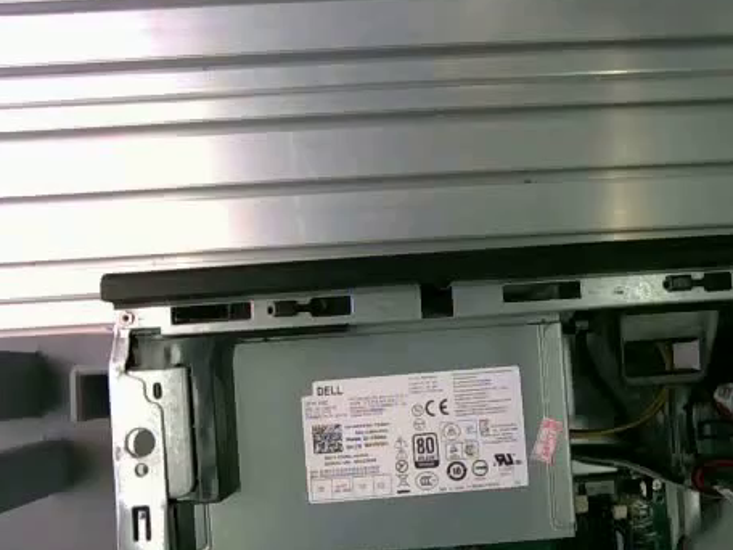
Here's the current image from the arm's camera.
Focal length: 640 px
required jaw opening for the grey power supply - 7.7 cm
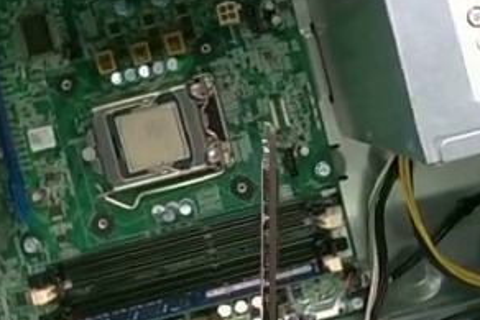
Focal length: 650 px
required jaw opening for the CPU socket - 4.6 cm
